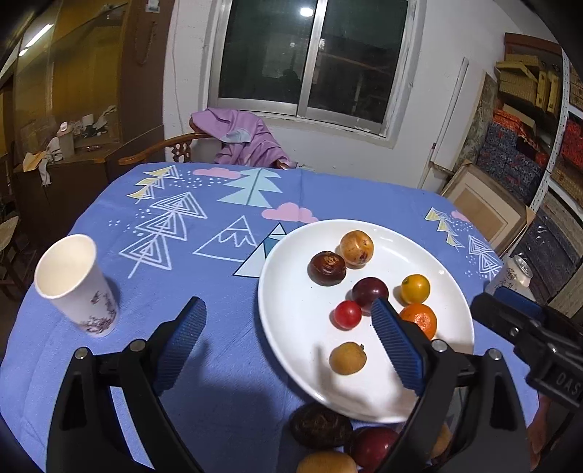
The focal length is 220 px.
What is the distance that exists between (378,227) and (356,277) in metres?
0.089

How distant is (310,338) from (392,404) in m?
0.100

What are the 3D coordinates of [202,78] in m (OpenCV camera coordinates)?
(-0.467, -0.887, 0.925)

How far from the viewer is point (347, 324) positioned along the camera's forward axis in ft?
0.639

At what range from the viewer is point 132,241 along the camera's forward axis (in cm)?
25.3

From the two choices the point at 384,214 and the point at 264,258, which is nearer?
the point at 264,258

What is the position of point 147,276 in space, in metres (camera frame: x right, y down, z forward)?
(-0.162, 0.042, 0.219)

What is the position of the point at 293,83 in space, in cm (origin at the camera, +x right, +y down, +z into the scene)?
(3.1, -90.3, 106.5)

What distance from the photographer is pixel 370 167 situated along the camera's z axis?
1268mm

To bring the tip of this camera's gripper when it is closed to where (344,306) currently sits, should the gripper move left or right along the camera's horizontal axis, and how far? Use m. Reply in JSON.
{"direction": "right", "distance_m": 0.053}

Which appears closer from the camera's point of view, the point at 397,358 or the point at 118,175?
the point at 397,358

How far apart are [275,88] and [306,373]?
1364 millimetres

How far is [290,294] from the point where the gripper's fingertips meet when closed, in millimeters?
96

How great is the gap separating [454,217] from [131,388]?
0.623 meters

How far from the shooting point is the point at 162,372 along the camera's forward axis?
63 mm

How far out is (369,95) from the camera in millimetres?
1091

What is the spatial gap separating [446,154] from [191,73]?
1.621 metres

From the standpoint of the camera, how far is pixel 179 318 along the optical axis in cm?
8.7

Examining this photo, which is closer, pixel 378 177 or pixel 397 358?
pixel 397 358

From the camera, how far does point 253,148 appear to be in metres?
0.861

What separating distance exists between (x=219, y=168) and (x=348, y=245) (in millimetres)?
318

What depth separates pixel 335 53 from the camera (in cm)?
92.7

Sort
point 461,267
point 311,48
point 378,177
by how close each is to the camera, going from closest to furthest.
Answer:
point 461,267 → point 311,48 → point 378,177

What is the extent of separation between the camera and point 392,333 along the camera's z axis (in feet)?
0.278

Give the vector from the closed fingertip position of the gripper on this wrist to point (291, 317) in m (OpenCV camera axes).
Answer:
(0.003, 0.039, 0.073)

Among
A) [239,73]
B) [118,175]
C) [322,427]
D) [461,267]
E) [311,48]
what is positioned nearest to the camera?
[322,427]

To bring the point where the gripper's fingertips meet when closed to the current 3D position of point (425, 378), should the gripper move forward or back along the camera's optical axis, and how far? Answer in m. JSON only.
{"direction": "back", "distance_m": 0.074}
